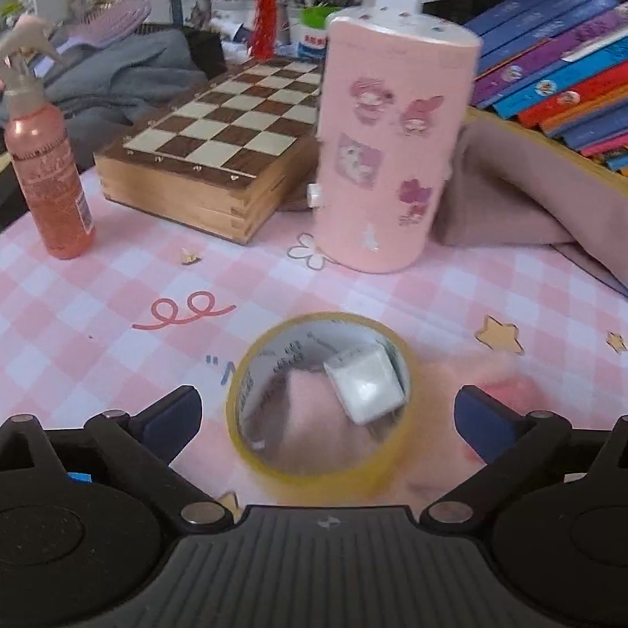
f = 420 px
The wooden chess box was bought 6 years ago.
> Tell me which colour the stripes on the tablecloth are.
It's checked, not striped; pink and white
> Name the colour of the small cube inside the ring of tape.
White
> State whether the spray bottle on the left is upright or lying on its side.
Upright
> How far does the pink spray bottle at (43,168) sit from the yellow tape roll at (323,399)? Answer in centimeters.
roughly 21.8 cm
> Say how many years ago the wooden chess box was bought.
The wooden chess box was bought 6 years ago.
